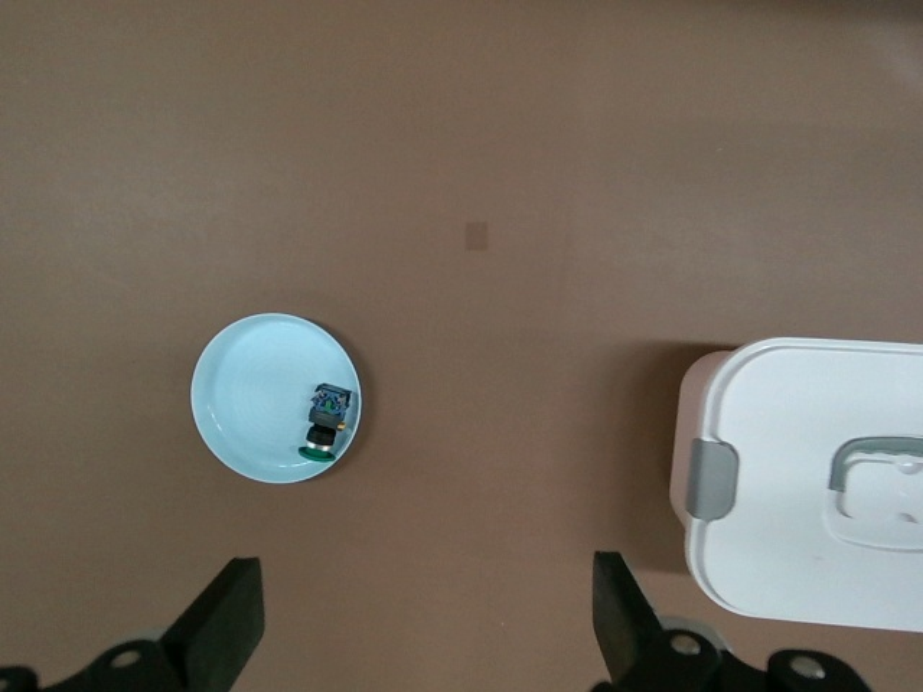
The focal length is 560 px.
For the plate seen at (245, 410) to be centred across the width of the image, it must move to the right.
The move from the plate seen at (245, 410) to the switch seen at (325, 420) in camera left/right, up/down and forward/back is 9.6 cm to the right, 0.7 cm down and 3.1 cm back.
